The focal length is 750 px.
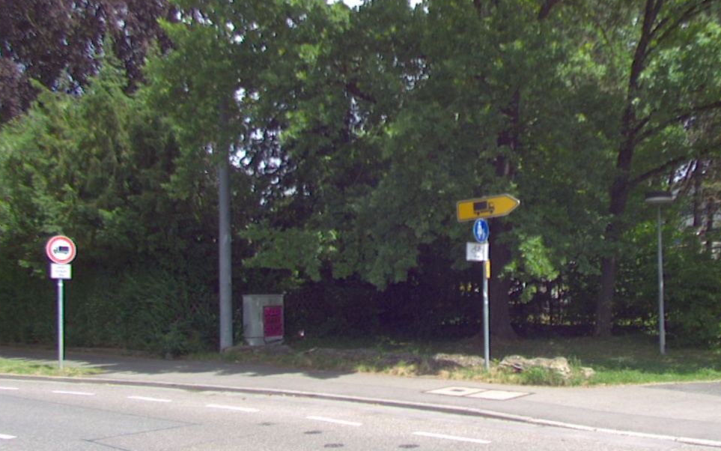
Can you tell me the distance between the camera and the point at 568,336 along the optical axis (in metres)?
21.1

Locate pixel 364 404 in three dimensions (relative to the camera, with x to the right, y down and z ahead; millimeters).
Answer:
(80, 2640, 11165)

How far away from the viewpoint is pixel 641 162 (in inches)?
698

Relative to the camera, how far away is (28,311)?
23.9 m

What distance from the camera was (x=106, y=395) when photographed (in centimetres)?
1301

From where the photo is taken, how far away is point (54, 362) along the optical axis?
19804 mm

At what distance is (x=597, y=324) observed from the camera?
61.8 ft

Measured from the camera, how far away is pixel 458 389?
11976 millimetres

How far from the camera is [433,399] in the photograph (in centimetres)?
1088

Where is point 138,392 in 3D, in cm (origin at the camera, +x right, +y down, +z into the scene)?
(-395, 292, 1352)

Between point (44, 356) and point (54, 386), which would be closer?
point (54, 386)

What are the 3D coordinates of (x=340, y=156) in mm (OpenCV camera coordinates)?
(-478, -1680, 19373)

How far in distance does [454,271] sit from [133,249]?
834cm

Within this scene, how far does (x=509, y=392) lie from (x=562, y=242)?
4.67 meters

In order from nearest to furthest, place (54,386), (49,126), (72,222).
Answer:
(54,386) < (72,222) < (49,126)

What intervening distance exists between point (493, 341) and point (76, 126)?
13.1 metres

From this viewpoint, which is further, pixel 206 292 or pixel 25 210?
pixel 25 210

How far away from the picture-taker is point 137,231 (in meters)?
18.4

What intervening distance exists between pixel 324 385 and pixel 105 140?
10.6 m

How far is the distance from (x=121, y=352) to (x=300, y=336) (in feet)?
15.4

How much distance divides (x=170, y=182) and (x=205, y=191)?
536 centimetres

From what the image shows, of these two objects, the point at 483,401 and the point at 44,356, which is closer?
the point at 483,401

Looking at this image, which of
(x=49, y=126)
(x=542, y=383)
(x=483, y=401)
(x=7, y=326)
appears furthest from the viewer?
(x=7, y=326)
